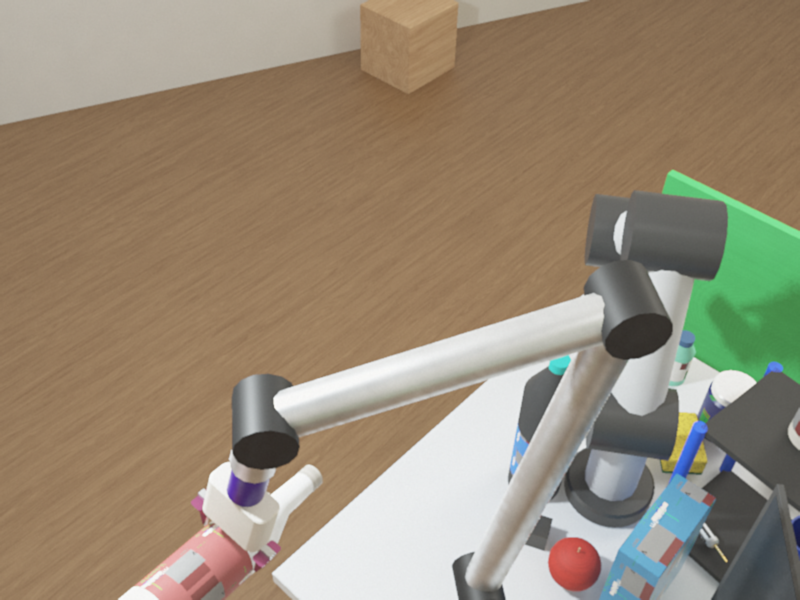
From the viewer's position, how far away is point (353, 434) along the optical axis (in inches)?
90.15

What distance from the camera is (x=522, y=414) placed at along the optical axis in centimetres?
133.7

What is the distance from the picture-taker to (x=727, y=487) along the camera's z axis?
1471mm

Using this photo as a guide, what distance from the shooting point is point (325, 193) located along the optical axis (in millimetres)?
2971

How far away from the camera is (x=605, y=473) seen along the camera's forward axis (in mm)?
1381

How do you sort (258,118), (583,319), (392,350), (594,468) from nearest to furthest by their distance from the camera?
(583,319), (594,468), (392,350), (258,118)

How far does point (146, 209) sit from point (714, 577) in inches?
84.23

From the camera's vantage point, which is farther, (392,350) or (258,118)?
(258,118)

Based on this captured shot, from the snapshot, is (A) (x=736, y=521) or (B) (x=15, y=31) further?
(B) (x=15, y=31)

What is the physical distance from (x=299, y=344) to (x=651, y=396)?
1.39m

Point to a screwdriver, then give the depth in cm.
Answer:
(710,538), 138.4 cm

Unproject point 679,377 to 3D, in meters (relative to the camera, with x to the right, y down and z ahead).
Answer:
(0.506, 0.140, 1.613)

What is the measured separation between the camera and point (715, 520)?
142.7 centimetres

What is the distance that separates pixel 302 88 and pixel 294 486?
8.386ft

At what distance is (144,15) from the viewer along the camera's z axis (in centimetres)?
316.4

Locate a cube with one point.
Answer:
[540, 533]

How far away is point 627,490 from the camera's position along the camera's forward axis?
1.40 meters

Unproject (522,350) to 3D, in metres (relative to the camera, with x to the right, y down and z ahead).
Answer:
(0.111, 0.046, 0.806)

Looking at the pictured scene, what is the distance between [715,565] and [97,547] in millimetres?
1377
